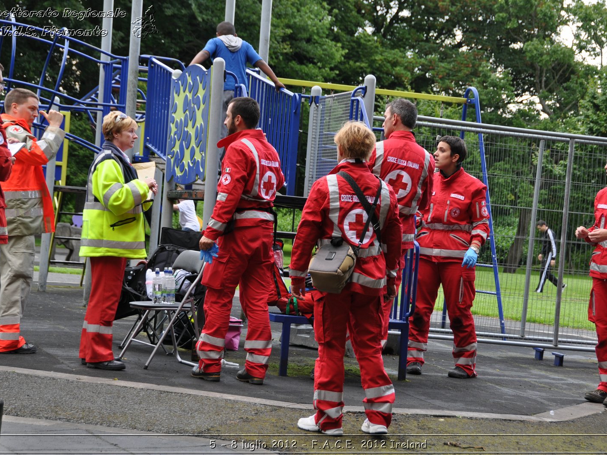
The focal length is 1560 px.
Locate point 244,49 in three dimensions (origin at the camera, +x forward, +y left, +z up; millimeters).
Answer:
(17398, 655, 1995)

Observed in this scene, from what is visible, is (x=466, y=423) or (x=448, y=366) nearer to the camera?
(x=466, y=423)

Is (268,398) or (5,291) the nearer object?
(268,398)

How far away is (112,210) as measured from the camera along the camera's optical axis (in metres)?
12.6

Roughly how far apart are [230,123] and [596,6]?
2584 inches

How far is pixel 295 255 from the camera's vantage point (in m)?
10.0

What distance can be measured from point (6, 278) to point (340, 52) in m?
51.1

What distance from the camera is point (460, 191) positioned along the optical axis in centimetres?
1531

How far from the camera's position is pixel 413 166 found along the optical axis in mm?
13679

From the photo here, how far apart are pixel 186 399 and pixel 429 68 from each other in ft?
208

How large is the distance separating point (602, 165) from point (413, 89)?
55.6m

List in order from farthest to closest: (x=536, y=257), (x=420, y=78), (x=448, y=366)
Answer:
1. (x=420, y=78)
2. (x=536, y=257)
3. (x=448, y=366)

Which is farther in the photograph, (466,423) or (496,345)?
(496,345)

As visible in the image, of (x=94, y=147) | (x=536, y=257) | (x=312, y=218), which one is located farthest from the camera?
(x=94, y=147)

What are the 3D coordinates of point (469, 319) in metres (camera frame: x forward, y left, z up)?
(15.07, -1.61, -0.89)

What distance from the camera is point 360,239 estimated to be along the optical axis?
9.98 meters

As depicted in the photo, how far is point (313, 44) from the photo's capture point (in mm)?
62124

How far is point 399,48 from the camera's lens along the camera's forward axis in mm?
76770

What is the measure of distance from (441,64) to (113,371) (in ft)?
202

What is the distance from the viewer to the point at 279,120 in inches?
687

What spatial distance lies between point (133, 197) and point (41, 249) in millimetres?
11498

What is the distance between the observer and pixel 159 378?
12.4m

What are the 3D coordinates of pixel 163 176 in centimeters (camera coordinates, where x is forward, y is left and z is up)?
(2337, 210, 76)
